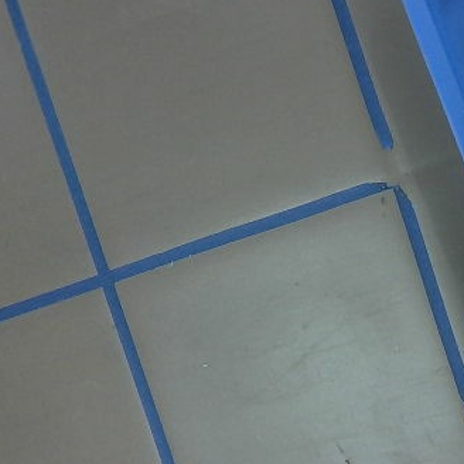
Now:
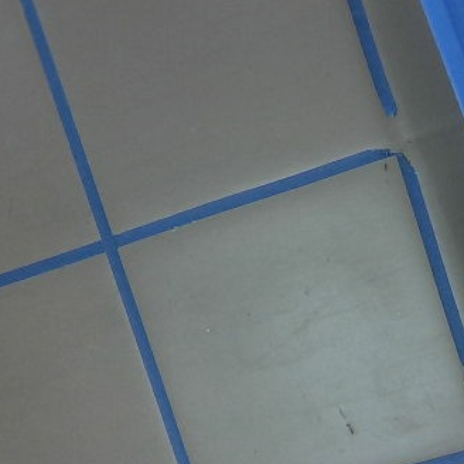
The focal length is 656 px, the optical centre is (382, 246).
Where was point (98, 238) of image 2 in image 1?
[94, 273]
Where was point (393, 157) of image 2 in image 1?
[391, 190]
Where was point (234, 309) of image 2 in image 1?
[231, 343]
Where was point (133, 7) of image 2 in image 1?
[129, 43]
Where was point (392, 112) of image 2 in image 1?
[389, 145]
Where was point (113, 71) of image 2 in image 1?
[110, 106]
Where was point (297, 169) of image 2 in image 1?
[294, 202]
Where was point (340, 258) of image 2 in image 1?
[337, 292]
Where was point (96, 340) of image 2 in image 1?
[93, 375]
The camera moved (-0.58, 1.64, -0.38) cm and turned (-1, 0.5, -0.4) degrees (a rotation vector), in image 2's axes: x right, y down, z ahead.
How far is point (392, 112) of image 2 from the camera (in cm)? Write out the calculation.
Same point in image 1: (389, 145)
Lens distortion: small
With the camera's turn undone = (389, 145) rotated by (1, -0.5, 0.4) degrees = (384, 133)
Disparity in y = 133 - 112 = 21 px
Pixels from centre = 133 - 246 = -113 px
Depth = (focal length * move down - pixels from centre * move ahead) / disparity = (656 * 1.64 - (-113) * (-0.38)) / 21 = (1075.84 - 42.94) / 21 = 1032.9 / 21 = 49.2 cm
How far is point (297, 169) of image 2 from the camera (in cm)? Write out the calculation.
Same point in image 1: (294, 202)
Lens distortion: small
With the camera's turn undone = (294, 202) rotated by (1, -0.5, 0.4) degrees = (288, 190)
Disparity in y = 190 - 169 = 21 px
Pixels from centre = 190 - 246 = -56 px
Depth = (focal length * move down - pixels from centre * move ahead) / disparity = (656 * 1.64 - (-56) * (-0.38)) / 21 = (1075.84 - 21.28) / 21 = 1054.56 / 21 = 50.2 cm
